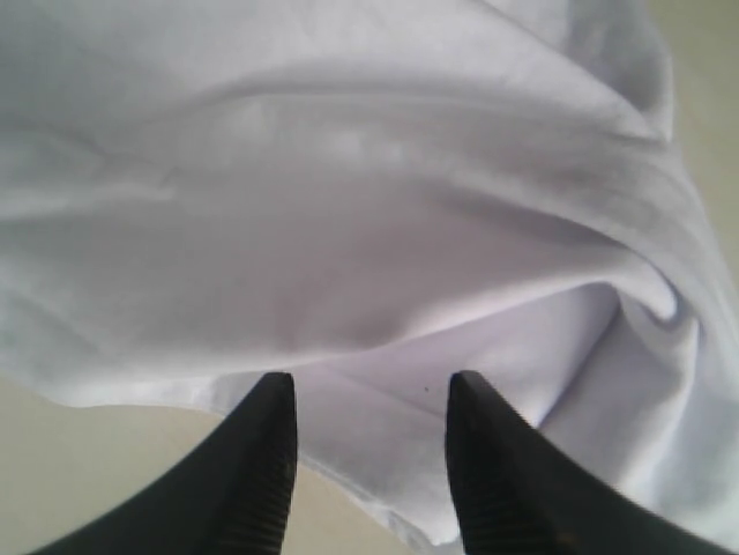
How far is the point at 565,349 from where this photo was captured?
183mm

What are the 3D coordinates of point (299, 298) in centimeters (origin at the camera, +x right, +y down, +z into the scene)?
(-2.2, 1.4, 17.9)

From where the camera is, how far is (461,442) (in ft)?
0.345

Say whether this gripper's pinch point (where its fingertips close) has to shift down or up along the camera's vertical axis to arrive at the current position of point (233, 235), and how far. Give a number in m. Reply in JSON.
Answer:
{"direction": "up", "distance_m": 0.040}

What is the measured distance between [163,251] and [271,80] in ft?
0.219

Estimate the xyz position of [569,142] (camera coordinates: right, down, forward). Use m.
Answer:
(0.068, -0.038, 0.192)

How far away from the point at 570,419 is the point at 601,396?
12 mm

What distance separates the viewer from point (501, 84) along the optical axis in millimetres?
193

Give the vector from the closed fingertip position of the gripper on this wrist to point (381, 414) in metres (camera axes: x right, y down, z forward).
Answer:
(0.003, 0.015, 0.055)

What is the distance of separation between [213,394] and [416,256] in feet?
0.252

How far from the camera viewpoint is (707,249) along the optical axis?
0.612 feet

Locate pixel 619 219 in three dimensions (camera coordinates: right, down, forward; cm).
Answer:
(8.0, -1.1, 18.2)

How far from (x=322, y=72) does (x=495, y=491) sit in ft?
0.487

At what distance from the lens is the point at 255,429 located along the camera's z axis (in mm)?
91

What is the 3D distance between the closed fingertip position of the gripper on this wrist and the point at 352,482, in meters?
0.061

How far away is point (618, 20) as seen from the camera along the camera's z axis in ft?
0.640

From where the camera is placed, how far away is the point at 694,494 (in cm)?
18.1

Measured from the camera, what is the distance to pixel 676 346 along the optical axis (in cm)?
18.2

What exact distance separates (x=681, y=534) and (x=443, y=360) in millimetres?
115

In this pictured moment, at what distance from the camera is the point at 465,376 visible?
0.371 ft

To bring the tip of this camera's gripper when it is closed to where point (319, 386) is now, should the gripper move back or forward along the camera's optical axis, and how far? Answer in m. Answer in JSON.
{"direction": "forward", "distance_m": 0.056}

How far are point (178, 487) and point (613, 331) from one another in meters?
0.154
